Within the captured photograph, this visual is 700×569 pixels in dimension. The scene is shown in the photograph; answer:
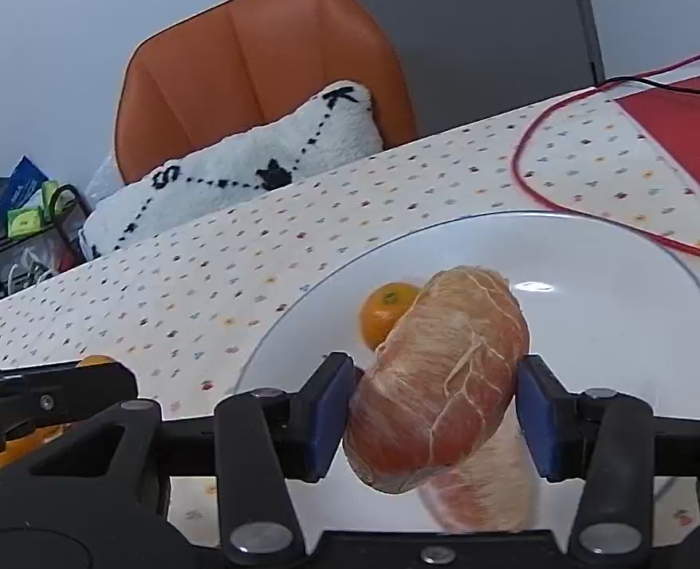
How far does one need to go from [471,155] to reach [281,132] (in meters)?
0.47

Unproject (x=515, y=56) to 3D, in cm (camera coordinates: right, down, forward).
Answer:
(52.0, -73.0, 175.6)

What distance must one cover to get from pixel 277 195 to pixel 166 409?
0.26 metres

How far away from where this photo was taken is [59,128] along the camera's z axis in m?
1.88

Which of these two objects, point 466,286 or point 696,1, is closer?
point 466,286

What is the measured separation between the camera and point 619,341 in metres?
0.23

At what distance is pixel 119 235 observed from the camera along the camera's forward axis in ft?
2.72

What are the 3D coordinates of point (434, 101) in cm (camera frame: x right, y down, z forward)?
(26.5, -58.8, 184.5)

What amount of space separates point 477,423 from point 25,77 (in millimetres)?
2154

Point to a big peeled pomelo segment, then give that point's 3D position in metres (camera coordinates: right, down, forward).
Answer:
(438, 377), at (0.018, 0.019, 0.121)

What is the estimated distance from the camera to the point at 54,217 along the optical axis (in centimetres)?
184.2

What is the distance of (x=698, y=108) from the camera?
0.39m

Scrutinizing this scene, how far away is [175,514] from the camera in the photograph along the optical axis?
10.55 inches

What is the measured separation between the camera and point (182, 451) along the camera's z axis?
93 mm

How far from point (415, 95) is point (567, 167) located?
1.53m

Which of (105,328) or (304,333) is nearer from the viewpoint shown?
(304,333)

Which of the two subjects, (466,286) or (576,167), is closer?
(466,286)

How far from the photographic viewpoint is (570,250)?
0.27 m
